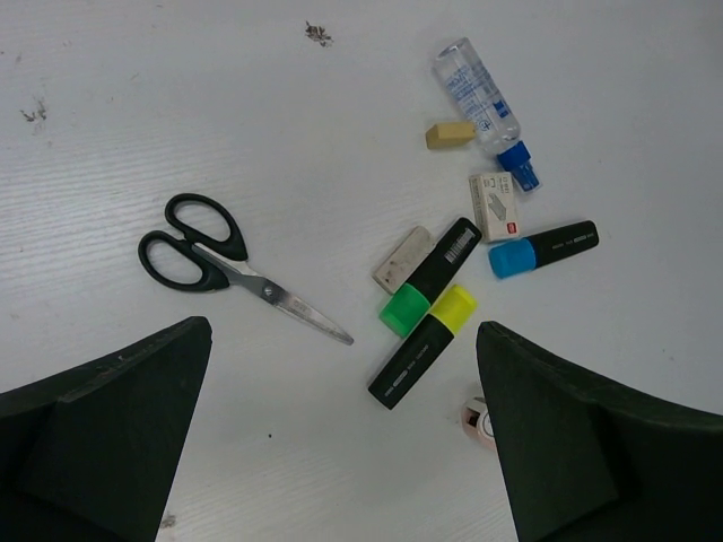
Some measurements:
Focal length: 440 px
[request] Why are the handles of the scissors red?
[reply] They aren't red; they're black.
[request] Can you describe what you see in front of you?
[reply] I see a white surface with black-handled scissors, three highlighters, a clear spray bottle with a blue top, a small staple box, a couple of small blocks that look like erasers, and a partly hidden roll of what may be tape, with my dark gripper fingers at the lower edges.
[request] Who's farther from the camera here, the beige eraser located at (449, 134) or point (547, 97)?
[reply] point (547, 97)
